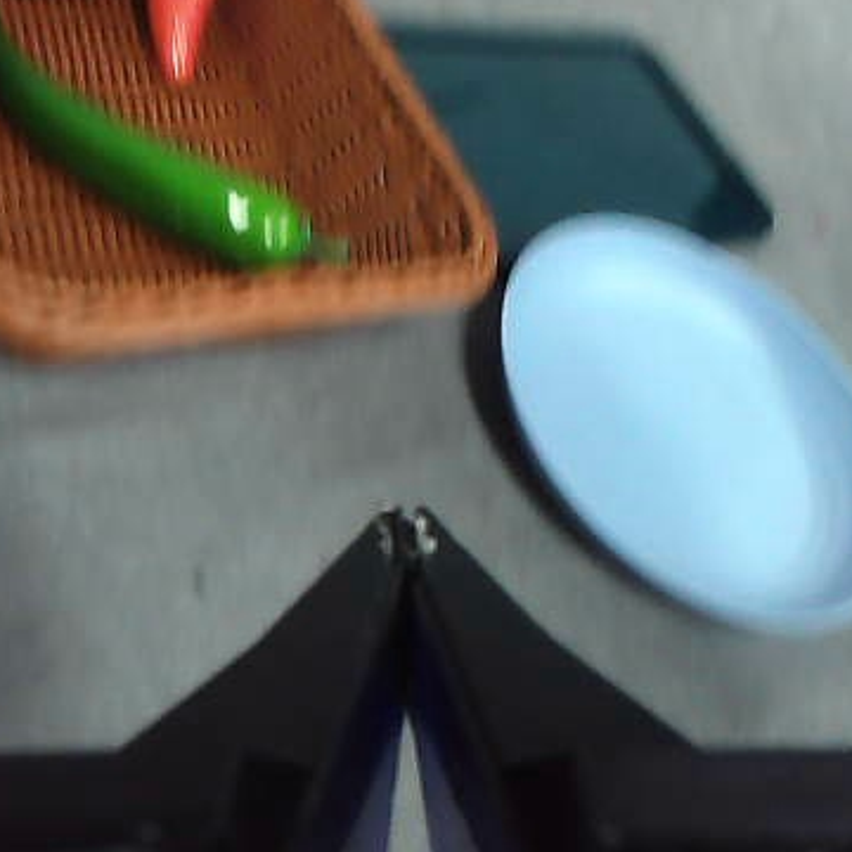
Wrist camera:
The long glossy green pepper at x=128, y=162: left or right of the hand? left
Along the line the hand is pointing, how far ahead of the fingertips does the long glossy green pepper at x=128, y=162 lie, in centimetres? 25.6
